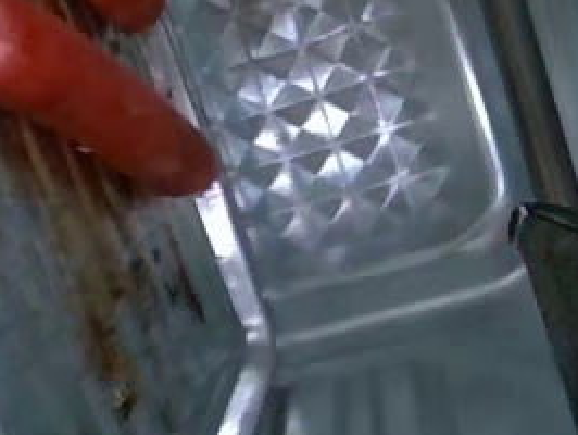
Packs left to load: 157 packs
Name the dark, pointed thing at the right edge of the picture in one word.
Gripper
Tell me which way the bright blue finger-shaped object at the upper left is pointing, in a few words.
It's red, not blue; it points right and slightly down.
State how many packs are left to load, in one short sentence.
There are 157 packs left to load.
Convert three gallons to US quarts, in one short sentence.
Three US gallons is 12 quarts.
Depth estimate for the point at (266,1), please. [cm] Just the number.
26.5
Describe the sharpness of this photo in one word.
Blurry
